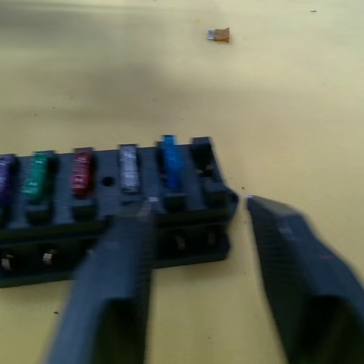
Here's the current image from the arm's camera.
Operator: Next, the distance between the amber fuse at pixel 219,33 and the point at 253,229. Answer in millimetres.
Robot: Somewhere around 208 millimetres.
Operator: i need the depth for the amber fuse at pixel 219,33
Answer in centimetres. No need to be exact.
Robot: It's about 25 centimetres away.
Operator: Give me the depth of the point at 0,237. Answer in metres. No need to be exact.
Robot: Depth: 0.11 metres.
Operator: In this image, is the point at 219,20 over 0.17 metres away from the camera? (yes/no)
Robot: Yes.
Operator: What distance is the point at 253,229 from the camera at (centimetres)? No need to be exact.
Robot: I'd estimate 10 centimetres.
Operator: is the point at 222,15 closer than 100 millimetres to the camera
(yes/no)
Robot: No.
